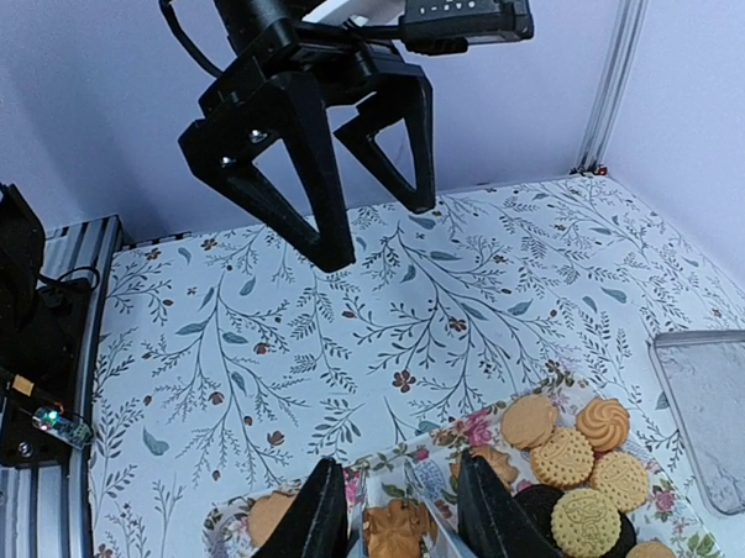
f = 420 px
Prompt: Would the golden cookie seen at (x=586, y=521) have to shift to the right or to the left to be centred horizontally in the shot?
Response: left

Prompt: down or up in the image to bring the gripper closer to the golden cookie?
Response: down

Prompt: Which way — right or left — should the gripper move to back off from the floral tray seen at (x=665, y=520)?
Response: left

Prompt: down or up in the image to keep the gripper away from the floral tray seen at (x=665, y=520)?
Response: up

Prompt: Would the fingertips overshoot the level of the golden cookie were the gripper moved 3.8 cm forward along its axis? Write 1 for yes and 0 for no.
Response: 0

